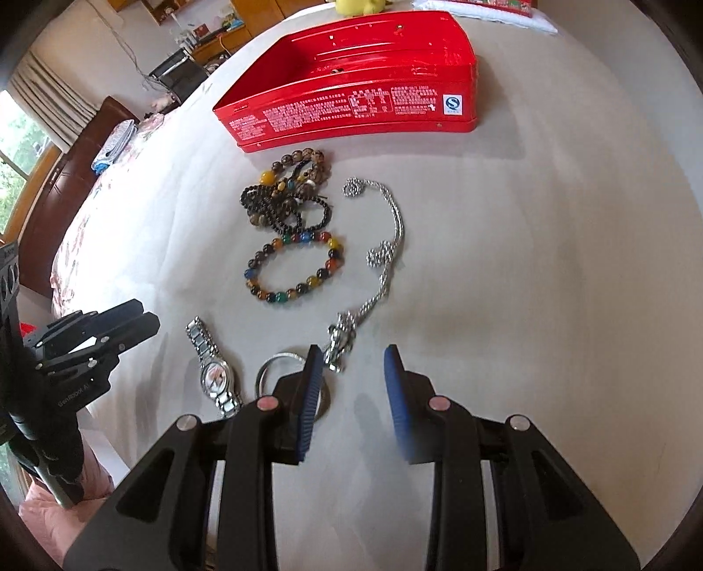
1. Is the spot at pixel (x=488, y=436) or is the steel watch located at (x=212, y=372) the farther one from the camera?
the steel watch located at (x=212, y=372)
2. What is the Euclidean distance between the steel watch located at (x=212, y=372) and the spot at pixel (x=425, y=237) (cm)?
approximately 17.5 cm
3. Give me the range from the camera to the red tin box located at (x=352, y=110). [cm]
approximately 19.3 cm
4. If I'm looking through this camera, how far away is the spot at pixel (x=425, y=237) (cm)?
approximately 16.8 cm
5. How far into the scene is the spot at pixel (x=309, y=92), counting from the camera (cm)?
approximately 17.8 cm
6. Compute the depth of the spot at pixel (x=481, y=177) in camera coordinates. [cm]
approximately 17.2 cm
